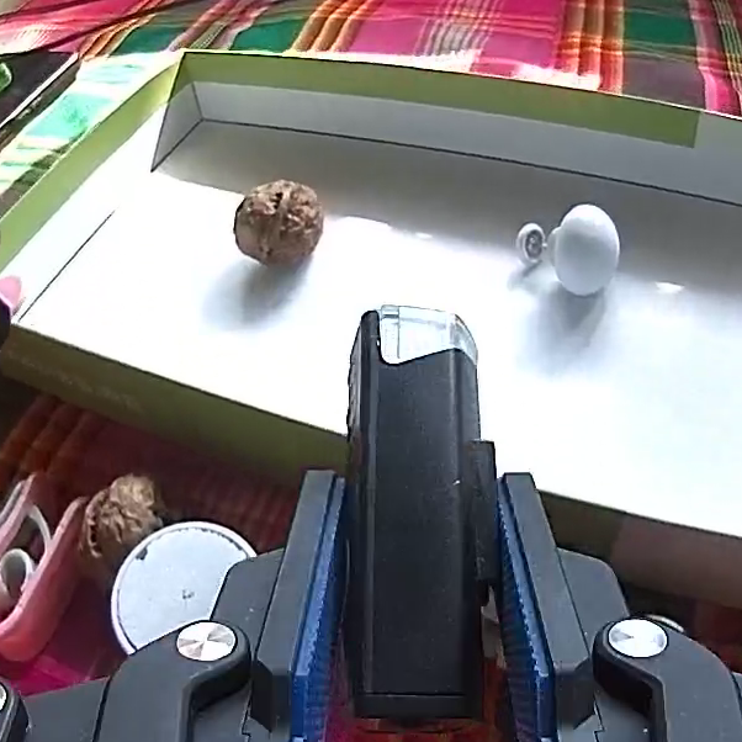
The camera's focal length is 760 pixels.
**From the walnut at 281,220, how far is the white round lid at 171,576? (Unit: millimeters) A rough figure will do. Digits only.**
118

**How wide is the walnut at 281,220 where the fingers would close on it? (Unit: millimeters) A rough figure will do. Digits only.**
28

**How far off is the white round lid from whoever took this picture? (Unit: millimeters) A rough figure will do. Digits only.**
142

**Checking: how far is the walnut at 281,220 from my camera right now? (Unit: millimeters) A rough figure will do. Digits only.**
228

